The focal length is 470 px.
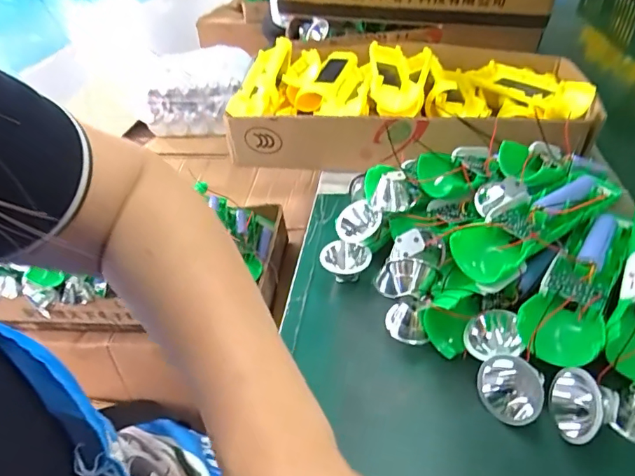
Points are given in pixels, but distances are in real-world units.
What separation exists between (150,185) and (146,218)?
0.022m

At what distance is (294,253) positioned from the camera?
2.650 feet

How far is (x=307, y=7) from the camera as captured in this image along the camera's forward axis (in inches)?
27.03

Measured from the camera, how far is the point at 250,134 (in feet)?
1.841

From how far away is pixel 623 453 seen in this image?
0.273 metres

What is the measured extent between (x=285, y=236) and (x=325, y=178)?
0.275m

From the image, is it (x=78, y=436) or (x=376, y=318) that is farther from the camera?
(x=376, y=318)

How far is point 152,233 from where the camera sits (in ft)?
0.892

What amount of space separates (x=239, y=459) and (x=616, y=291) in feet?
0.876

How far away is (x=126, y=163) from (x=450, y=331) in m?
0.249

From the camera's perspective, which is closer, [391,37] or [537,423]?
[537,423]

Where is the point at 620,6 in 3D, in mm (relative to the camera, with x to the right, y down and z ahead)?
(799, -610, 1182)

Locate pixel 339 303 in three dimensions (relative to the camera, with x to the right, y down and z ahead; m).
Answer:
(0.020, 0.057, 0.407)

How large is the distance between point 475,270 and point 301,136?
11.12 inches

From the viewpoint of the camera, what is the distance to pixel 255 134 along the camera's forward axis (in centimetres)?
56.0

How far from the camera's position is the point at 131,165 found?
0.288m

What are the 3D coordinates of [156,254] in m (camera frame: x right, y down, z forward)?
(-0.089, 0.009, 0.265)

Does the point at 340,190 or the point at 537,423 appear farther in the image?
the point at 340,190

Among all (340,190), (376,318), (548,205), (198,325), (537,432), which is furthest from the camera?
(340,190)

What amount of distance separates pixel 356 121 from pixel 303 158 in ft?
0.293

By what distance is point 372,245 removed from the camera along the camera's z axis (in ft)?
1.367

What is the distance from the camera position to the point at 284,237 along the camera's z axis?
32.20 inches

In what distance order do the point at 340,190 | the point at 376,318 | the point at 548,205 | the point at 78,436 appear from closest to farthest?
the point at 78,436
the point at 548,205
the point at 376,318
the point at 340,190
